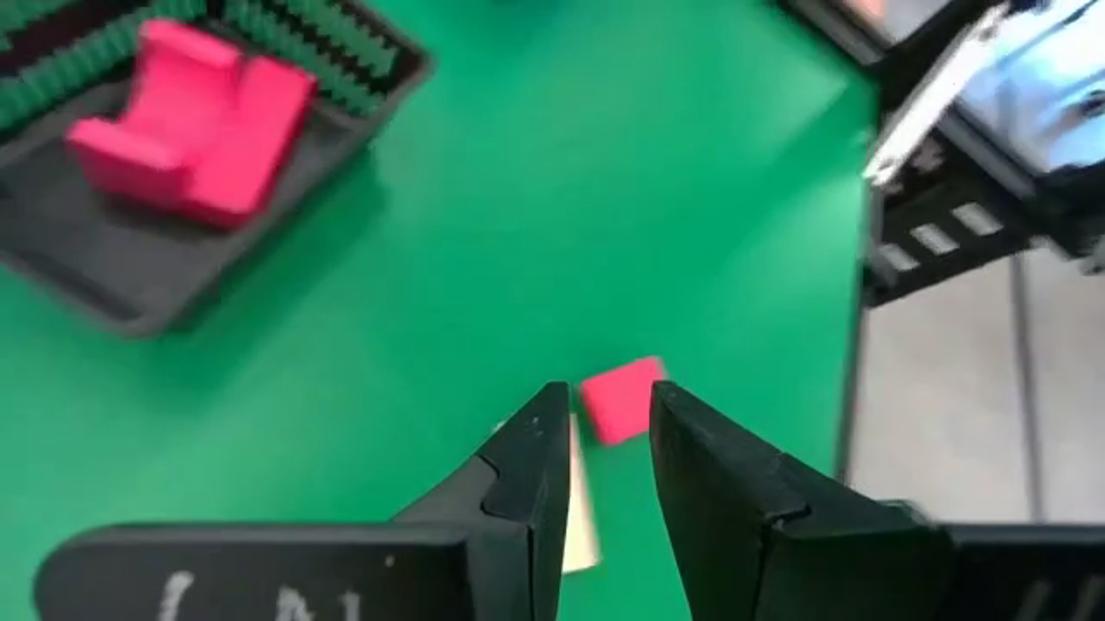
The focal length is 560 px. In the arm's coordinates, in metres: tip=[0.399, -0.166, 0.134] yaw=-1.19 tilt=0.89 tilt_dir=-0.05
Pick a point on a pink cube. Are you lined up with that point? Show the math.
Pink cube: at (615, 394)
Going straight down, the gripper lands at: (431, 491)
Gap right in the picture ≈ 0.069 m
Gap up in the picture ≈ 0.040 m
Picture right, in the arm's axes = (cos(yaw), sin(yaw)) = (cos(-1.19), sin(-1.19)) = (0.372, -0.928)
Picture up, in the arm's axes = (-sin(yaw), cos(yaw)) = (0.928, 0.372)
Move = gap right × picture right + gap up × picture up = 0.069 × (0.372, -0.928) + 0.040 × (0.928, 0.372) = (0.063, -0.049) m
New position = tip + move = (0.399, -0.166) + (0.063, -0.049) = (0.462, -0.215) m
Length of the move = √(0.063² + (-0.049)²) = 0.080 m
Lined up (within 0.02 m)? 0.080 ≥ 0.02, so no
